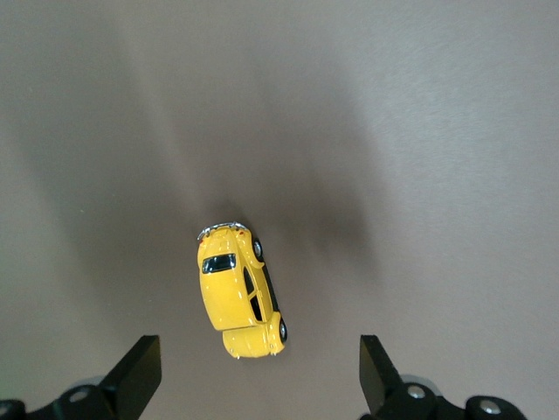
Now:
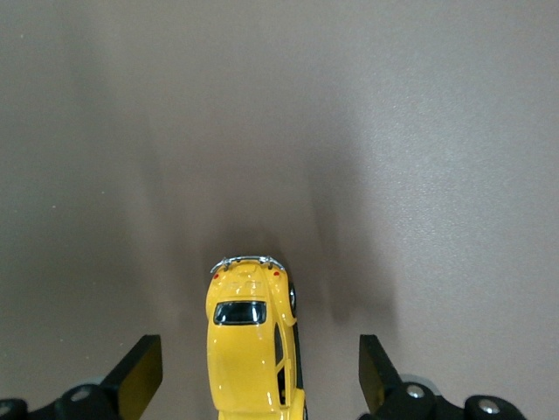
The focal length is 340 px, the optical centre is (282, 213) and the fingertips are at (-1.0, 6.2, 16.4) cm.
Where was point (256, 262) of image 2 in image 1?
[227, 227]
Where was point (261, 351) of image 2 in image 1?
[236, 287]
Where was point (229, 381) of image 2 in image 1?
[218, 310]
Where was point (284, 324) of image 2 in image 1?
[252, 267]
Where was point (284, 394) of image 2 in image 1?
[259, 313]
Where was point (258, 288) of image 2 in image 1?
[230, 245]
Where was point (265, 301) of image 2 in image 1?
[234, 253]
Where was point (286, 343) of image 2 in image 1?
[255, 280]
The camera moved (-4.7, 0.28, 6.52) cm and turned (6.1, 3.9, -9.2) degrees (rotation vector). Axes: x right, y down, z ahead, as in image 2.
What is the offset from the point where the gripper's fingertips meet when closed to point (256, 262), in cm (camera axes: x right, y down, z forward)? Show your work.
Same point in image 1: (227, 227)
Lens distortion: small
Corrected for the turn = (227, 227) rotated by (-6.1, -3.9, 9.2) degrees = (198, 253)
Parallax in x = 198 − 256 = -58 px
Pixels from centre = 198 − 282 = -84 px
Depth = (focal length × move right − pixels from centre × move ahead) ÷ parallax = (340 × (-4.7) − (-84) × 6.52) ÷ (-58) = (-1598 − (-547.68)) ÷ (-58) = -1050.32 ÷ (-58) = 18.1 cm
Right of the camera = (x − centre x) × depth ÷ focal length = (256 − 282) × 18.1 ÷ 340 = -1.4 cm
Down from the camera = (y − centre y) × depth ÷ focal length = (262 − 213) × 18.1 ÷ 340 = 2.6 cm
Offset = (right, down, depth) − fingertips = (-1.4, 2.6, 18.1) − (-1.0, 6.2, 16.4) = (-0.4, -3.6, 1.7) cm
Is that point where the fingertips would close? no
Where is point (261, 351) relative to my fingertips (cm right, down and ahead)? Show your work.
Same point in image 1: (236, 287)
Lens distortion: small
Corrected for the turn = (236, 287) rotated by (-6.1, -3.9, 9.2) degrees = (196, 316)
Parallax in x = 196 − 261 = -65 px
Pixels from centre = 196 − 282 = -86 px
Depth = (focal length × move right − pixels from centre × move ahead) ÷ parallax = (340 × (-4.7) − (-86) × 6.52) ÷ (-65) = (-1598 − (-560.72)) ÷ (-65) = -1037.28 ÷ (-65) = 16.0 cm
Right of the camera = (x − centre x) × depth ÷ focal length = (261 − 282) × 16.0 ÷ 340 = -1.0 cm
Down from the camera = (y − centre y) × depth ÷ focal length = (351 − 213) × 16.0 ÷ 340 = 6.5 cm
Offset = (right, down, depth) − fingertips = (-1.0, 6.5, 16.0) − (-1.0, 6.2, 16.4) = (0.0, 0.3, -0.4) cm
Is that point where the fingertips would close? yes
